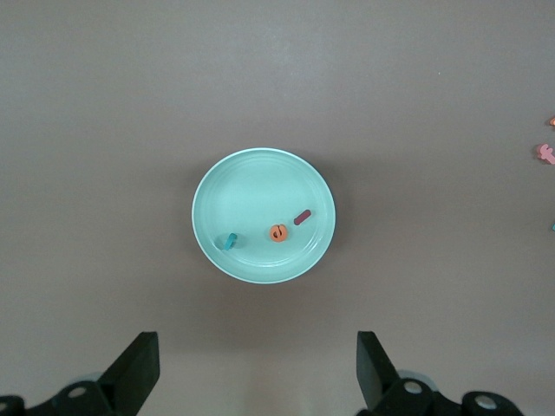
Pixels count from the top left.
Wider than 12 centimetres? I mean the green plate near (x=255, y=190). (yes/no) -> Yes.
